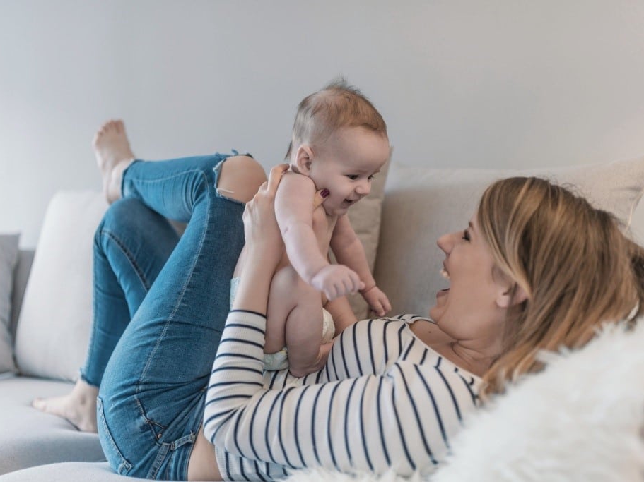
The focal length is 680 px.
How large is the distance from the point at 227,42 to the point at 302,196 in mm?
1253

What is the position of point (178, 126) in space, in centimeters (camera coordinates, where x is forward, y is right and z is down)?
(233, -49, -39)

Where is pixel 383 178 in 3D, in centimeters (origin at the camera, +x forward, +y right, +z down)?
(164, 15, -15)

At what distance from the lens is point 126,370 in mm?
1247

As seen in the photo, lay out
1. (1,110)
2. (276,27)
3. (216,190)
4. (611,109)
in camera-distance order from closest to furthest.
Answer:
(216,190) < (611,109) < (276,27) < (1,110)

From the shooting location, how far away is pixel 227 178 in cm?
143

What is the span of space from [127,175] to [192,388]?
72 cm

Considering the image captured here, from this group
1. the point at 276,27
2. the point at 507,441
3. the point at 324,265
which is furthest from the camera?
the point at 276,27

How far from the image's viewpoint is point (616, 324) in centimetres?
92

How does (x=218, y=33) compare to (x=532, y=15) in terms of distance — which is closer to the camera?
(x=532, y=15)

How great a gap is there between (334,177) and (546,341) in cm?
48

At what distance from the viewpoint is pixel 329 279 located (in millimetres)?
968

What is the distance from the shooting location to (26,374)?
7.02 ft

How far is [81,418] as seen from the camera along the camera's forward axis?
1.64m

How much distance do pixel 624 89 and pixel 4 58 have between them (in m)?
2.23

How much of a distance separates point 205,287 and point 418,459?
55 centimetres

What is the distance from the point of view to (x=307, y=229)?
1098mm

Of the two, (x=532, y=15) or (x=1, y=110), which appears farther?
(x=1, y=110)

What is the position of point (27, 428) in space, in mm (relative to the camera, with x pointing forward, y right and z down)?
(1495, -655, 416)

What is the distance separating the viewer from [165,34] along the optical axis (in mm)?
2349

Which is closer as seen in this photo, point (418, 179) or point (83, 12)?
point (418, 179)

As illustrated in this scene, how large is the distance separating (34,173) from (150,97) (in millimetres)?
611

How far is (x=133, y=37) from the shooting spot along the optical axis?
2.41 meters
